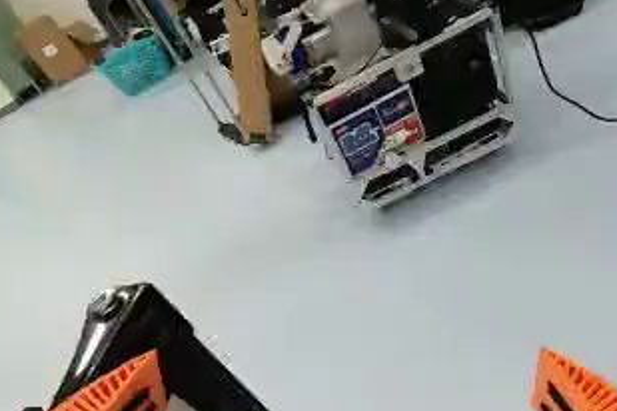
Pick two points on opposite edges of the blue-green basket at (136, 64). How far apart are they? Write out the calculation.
True size ≈ 48.3 cm
Endpoints: (111, 81), (162, 49)
Size in pixels = sqrt((162 - 111)^2 + (81 - 49)^2) = 60 px
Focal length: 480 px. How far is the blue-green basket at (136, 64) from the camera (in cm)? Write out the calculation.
Distance from the camera = focal length * true size / size in pixels = 480 * 48.3 / 60 = 386.4 cm
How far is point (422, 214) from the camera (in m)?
1.471
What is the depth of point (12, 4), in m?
5.985
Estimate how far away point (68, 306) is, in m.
1.929
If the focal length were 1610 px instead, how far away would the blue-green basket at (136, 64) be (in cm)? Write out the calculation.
Distance from the camera = focal length * true size / size in pixels = 1610 * 48.3 / 60 = 1296.0 cm
